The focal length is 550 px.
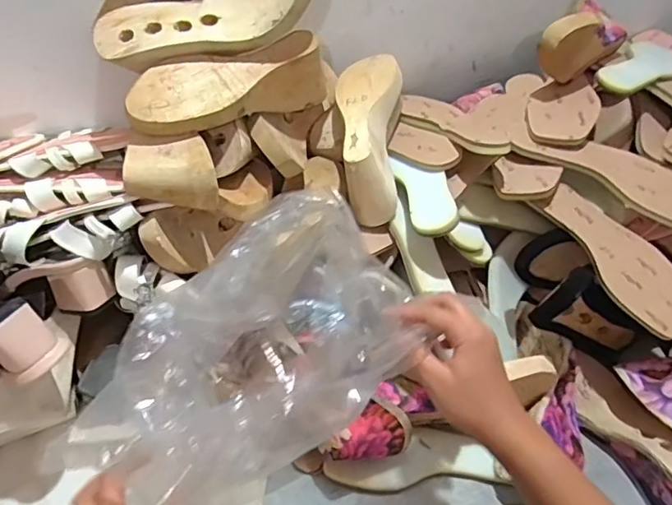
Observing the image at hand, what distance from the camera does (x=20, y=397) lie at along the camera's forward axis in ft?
1.770

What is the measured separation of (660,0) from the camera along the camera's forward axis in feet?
3.514

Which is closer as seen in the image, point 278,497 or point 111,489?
point 111,489

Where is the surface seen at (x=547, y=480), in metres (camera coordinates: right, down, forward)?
(0.143, 0.154, 0.370)

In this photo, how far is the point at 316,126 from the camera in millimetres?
707

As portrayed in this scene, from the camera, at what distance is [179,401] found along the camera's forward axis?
49.0 cm

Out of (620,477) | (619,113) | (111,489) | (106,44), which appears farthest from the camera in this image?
(619,113)

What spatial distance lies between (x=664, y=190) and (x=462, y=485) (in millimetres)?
411

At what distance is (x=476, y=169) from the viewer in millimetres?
661

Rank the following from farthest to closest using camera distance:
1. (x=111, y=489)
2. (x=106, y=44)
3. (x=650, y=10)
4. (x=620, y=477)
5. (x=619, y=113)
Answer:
(x=650, y=10), (x=619, y=113), (x=620, y=477), (x=106, y=44), (x=111, y=489)

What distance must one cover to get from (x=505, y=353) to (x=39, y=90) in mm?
665

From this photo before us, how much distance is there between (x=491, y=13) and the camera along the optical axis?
0.820 m

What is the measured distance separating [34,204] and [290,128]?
11.66 inches

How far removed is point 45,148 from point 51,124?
74 millimetres

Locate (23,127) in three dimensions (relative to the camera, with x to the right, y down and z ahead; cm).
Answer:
(-38.2, -15.2, 66.9)

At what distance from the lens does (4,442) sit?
59.9 centimetres

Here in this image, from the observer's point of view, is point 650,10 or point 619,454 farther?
point 650,10

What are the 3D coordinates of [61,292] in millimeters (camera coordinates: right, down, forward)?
(-286, 42, 570)

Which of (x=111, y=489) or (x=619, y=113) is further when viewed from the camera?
(x=619, y=113)

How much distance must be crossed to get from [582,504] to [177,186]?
1.396 feet

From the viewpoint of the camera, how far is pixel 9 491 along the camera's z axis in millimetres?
574

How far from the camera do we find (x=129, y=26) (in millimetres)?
549

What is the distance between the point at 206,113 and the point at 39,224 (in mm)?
211
